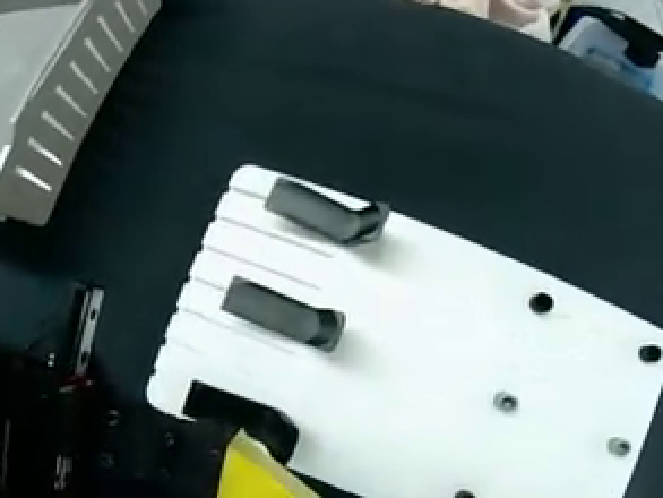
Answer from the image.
I'm checking: the point at [259, 5] further than 60 centimetres from the camera? (Y/N) N
I'd like the distance from the camera to the point at [213, 7]. Write numbers in words. thirty-five centimetres
Is the point at [55, 483] less than 7 centimetres away from where the picture was taken? (Y/N) N
I'd like to know the distance between the point at [220, 404] and the point at [55, 483]. Write numbers in words. twelve centimetres
Need depth of the point at [220, 404] from the camera. Write numbers in words. twenty-four centimetres
How far back from the lens is the point at [222, 234]? Write numbers in words. twenty-nine centimetres
Estimate the true distance between the point at [222, 234] and the point at [213, 48]. Write numbers in words. sixteen centimetres
